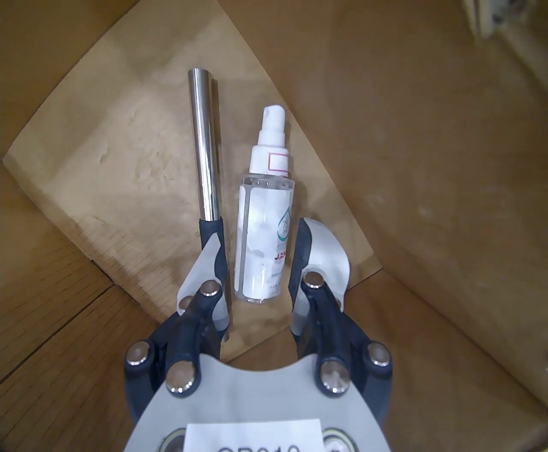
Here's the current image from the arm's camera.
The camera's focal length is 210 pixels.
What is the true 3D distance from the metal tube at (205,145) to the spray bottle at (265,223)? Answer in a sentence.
From the metal tube at (205,145) to the spray bottle at (265,223) it is 8 centimeters.
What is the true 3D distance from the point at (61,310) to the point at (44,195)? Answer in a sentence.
From the point at (61,310) to the point at (44,195) it is 11 centimeters.
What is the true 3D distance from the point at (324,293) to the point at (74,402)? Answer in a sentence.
From the point at (324,293) to the point at (74,402) it is 17 centimeters.
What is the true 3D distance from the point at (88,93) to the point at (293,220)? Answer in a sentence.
From the point at (88,93) to the point at (293,220) it is 20 centimeters.
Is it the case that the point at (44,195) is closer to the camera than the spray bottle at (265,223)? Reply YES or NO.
NO
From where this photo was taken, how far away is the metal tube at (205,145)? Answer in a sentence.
From the viewpoint of this photo, the metal tube at (205,145) is 16 centimeters away.
